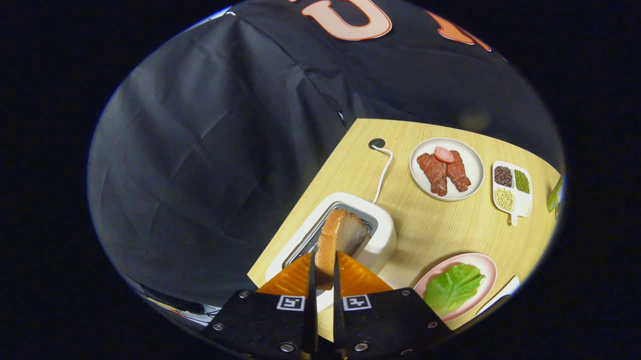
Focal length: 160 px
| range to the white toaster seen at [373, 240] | 185 mm |
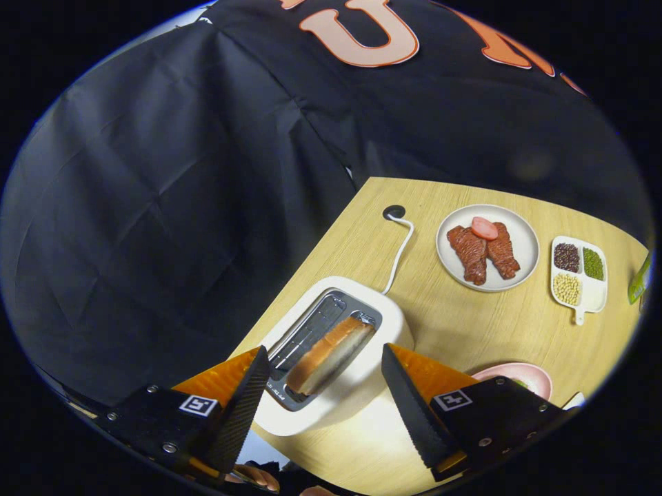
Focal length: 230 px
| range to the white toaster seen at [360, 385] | 163 mm |
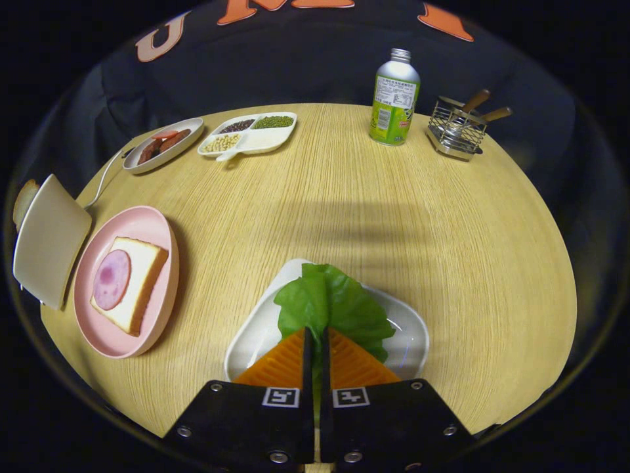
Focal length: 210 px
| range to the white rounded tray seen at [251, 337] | 150 mm |
